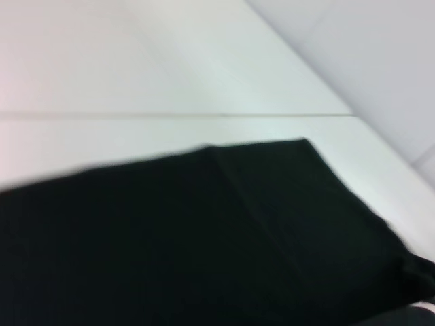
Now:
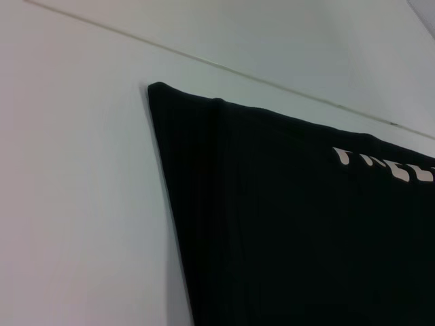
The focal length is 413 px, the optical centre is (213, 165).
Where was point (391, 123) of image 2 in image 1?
[224, 116]
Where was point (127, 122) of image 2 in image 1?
out of view
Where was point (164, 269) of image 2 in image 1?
out of view
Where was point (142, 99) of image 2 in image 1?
out of view
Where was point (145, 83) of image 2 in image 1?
out of view
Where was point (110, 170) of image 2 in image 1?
out of view
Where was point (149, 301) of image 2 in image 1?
out of view
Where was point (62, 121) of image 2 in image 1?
out of view
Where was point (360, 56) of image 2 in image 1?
[184, 54]
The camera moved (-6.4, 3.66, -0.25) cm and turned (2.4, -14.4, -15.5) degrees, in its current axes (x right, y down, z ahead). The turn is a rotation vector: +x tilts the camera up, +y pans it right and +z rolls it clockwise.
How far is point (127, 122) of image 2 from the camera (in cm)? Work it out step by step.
Match in image 1: out of view, so can't triangulate
Depth by eye: about 27.6 cm
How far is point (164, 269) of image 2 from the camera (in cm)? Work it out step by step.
Match in image 1: out of view, so can't triangulate
Depth by eye: about 23.1 cm
